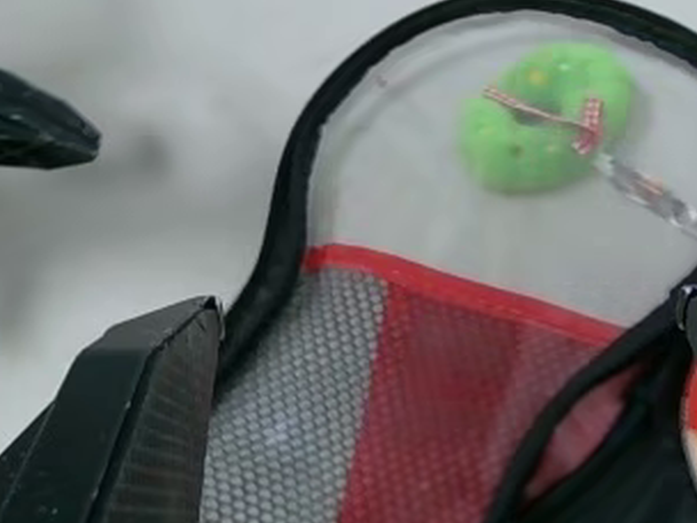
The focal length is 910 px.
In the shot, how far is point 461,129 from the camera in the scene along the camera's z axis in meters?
0.356

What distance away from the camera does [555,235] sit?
320 millimetres

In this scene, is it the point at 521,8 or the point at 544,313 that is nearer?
the point at 544,313

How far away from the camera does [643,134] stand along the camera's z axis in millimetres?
343

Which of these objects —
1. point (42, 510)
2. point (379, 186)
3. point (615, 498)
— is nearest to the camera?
point (42, 510)

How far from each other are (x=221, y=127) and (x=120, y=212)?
0.056 m

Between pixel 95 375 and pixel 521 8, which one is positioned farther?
pixel 521 8

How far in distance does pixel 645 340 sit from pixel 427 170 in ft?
0.348

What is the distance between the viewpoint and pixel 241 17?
1.383 ft

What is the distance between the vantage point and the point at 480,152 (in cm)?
34.7

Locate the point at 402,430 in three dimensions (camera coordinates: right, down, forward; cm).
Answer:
(1.7, 5.2, 27.9)

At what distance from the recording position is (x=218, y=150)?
0.369 metres

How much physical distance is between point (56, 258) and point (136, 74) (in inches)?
4.09

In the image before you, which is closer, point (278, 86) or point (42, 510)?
point (42, 510)

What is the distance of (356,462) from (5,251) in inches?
6.58

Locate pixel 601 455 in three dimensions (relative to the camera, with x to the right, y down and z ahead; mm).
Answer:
(74, 56, 264)

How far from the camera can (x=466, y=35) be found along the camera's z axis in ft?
1.280

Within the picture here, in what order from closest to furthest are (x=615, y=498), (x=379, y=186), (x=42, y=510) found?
(x=42, y=510), (x=615, y=498), (x=379, y=186)

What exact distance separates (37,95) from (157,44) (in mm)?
112

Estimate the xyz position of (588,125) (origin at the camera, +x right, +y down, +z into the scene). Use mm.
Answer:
(92, -53, 347)

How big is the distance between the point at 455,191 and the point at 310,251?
0.192ft

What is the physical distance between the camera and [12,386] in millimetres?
314

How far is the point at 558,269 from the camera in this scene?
0.311m
